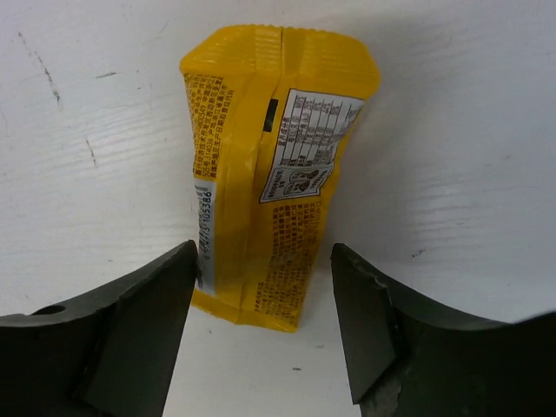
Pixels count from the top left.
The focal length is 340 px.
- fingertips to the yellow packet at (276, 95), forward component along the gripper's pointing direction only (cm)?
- ~0.7 cm
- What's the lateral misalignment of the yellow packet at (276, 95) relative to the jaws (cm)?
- 0.6 cm right
